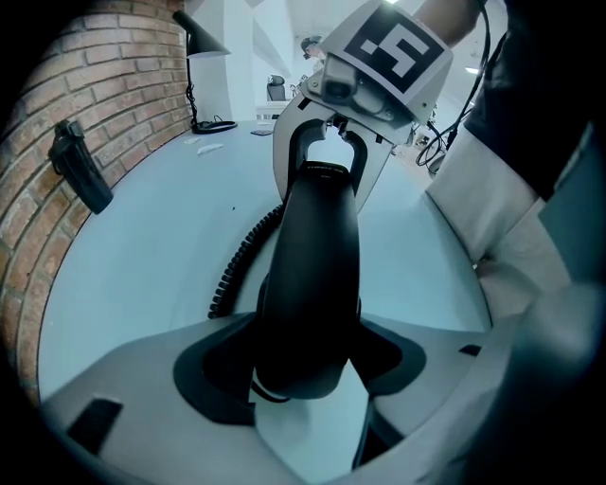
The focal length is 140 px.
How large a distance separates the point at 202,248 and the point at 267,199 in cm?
10.1

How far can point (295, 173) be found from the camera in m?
0.142

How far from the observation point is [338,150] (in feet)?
1.068

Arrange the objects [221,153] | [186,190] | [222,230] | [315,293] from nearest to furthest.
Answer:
1. [315,293]
2. [222,230]
3. [186,190]
4. [221,153]

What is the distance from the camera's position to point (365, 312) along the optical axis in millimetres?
110

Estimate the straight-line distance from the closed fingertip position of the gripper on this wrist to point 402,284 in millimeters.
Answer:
100

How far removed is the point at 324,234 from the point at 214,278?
105mm

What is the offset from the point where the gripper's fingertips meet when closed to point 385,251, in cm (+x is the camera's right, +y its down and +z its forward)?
(9.0, -4.2, 4.1)

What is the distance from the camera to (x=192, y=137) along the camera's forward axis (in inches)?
14.27

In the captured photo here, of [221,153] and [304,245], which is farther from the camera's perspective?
[221,153]

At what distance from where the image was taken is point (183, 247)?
0.130 m

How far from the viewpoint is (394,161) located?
346 mm

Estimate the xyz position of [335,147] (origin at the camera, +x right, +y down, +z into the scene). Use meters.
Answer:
(0.091, -0.253, 0.337)

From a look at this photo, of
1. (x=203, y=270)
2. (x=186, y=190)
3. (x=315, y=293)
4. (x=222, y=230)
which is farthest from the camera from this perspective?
(x=186, y=190)

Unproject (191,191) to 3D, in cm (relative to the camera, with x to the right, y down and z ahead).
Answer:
(-17.3, -7.8, 18.5)

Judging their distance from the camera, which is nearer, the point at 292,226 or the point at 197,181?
the point at 292,226

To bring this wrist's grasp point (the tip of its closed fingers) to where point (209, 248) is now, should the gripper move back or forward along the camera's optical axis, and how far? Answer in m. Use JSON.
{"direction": "forward", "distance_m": 0.023}

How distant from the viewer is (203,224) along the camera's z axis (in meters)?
0.150

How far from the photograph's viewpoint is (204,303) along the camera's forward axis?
0.335 feet

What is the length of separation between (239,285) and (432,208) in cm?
35.1

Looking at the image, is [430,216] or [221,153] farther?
[221,153]

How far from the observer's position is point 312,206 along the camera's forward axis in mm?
118

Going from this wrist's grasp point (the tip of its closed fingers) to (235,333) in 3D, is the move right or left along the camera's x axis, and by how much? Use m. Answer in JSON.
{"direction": "left", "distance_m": 0.048}

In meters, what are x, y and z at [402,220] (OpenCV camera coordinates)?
(0.154, -0.032, 0.189)

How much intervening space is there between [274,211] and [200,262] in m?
0.094

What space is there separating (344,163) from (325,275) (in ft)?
0.905

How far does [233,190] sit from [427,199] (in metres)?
0.377
